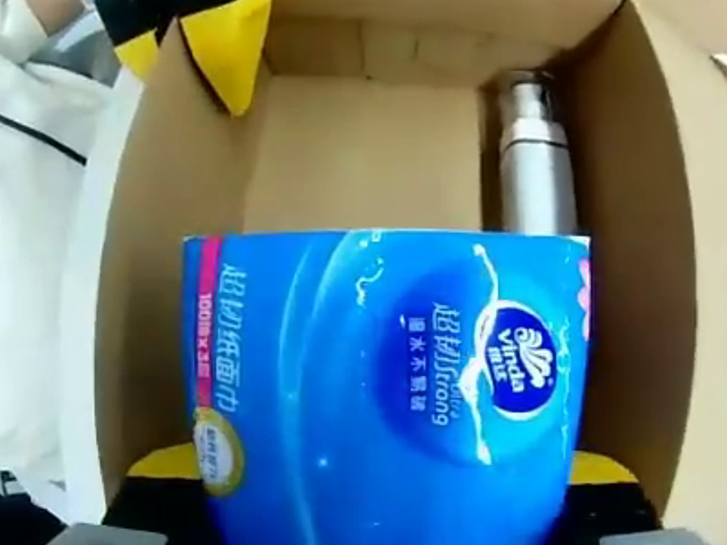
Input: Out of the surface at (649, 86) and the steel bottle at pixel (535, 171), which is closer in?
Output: the surface at (649, 86)
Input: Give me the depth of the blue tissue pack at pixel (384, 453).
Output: about 6.4 cm
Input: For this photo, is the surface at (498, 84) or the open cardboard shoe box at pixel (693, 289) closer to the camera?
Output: the open cardboard shoe box at pixel (693, 289)
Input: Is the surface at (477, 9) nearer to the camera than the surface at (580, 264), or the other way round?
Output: the surface at (580, 264)
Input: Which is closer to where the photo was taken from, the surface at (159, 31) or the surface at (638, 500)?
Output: the surface at (638, 500)
